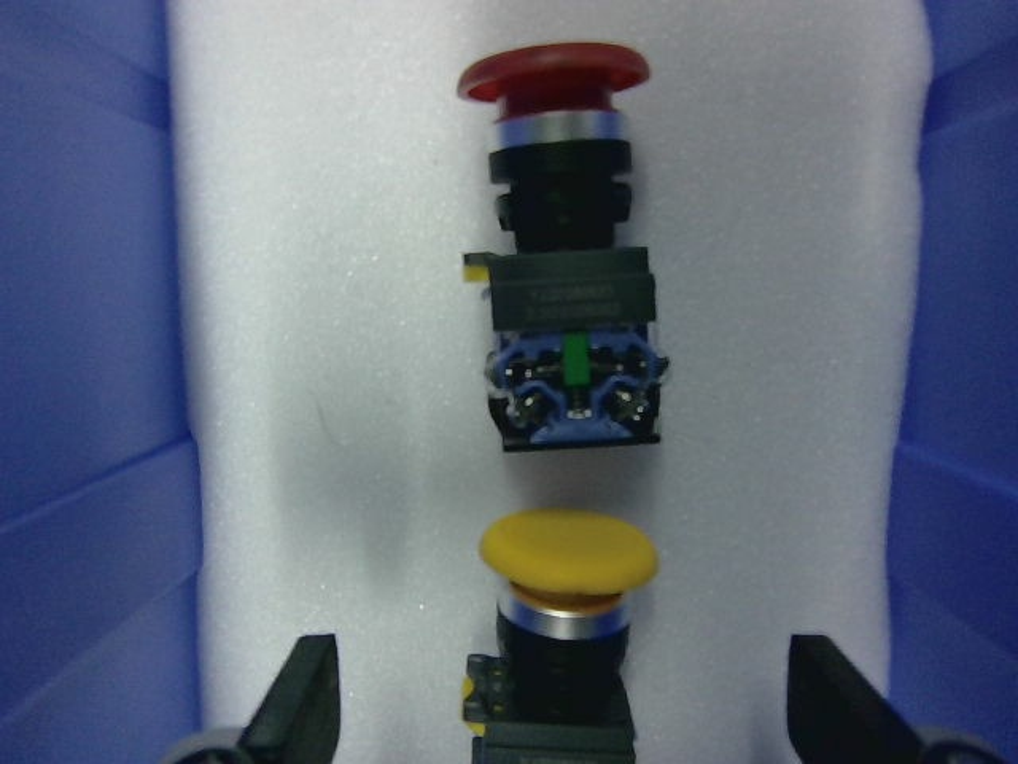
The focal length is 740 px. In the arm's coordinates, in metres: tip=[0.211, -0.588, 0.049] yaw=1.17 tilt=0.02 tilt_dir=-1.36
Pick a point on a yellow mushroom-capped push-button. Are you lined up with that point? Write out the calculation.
Yellow mushroom-capped push-button: at (568, 583)
Going straight down, the gripper lands at: (570, 648)
Error right in the image ≈ -0.001 m
Error up in the image ≈ 0.017 m
Image right, in the arm's axes = (cos(yaw), sin(yaw)) = (cos(1.17), sin(1.17)) = (0.390, 0.921)
Image up, in the arm's axes = (-sin(yaw), cos(yaw)) = (-0.921, 0.390)
Move = error right * image right + error up * image up = -0.001 * (0.390, 0.921) + 0.017 * (-0.921, 0.390) = (-0.016, 0.006) m
Goal = tip + move = (0.211, -0.588) + (-0.016, 0.006) = (0.195, -0.582) m
Distance to move = sqrt((-0.016)^2 + 0.006^2) = 0.017 m
Lined up (within 0.02 m)? 0.017 < 0.02, so yes
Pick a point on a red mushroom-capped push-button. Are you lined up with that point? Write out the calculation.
Red mushroom-capped push-button: at (559, 257)
Going straight down, the gripper lands at: (570, 648)
Error right in the image ≈ -0.003 m
Error up in the image ≈ 0.084 m
Image right, in the arm's axes = (cos(yaw), sin(yaw)) = (cos(1.17), sin(1.17)) = (0.390, 0.921)
Image up, in the arm's axes = (-sin(yaw), cos(yaw)) = (-0.921, 0.390)
Move = error right * image right + error up * image up = -0.003 * (0.390, 0.921) + 0.084 * (-0.921, 0.390) = (-0.079, 0.030) m
Goal = tip + move = (0.211, -0.588) + (-0.079, 0.030) = (0.132, -0.558) m
Distance to move = sqrt((-0.079)^2 + 0.030^2) = 0.085 m
Lined up (within 0.02 m)? 0.085 >= 0.02, so no
